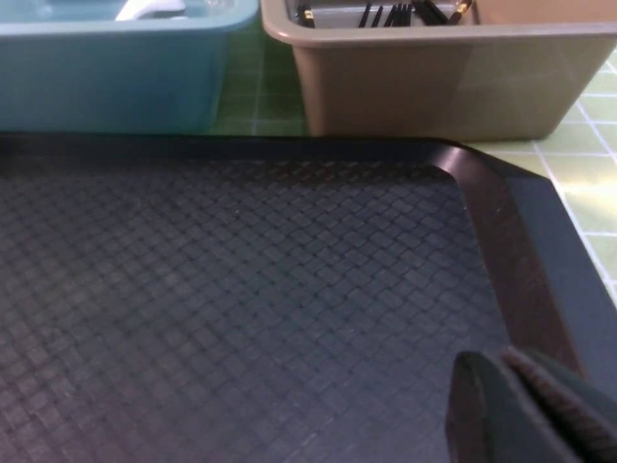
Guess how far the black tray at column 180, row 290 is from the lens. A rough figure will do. I'd estimate 0.30m.
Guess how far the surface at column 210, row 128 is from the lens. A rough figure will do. I'd estimate 0.42m.
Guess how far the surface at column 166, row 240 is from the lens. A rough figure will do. I'd estimate 0.32m.
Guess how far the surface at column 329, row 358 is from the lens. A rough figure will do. I'd estimate 0.27m.
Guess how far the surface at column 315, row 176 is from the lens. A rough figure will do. I'd estimate 0.37m.
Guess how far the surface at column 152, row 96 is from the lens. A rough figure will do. I'd estimate 0.38m.
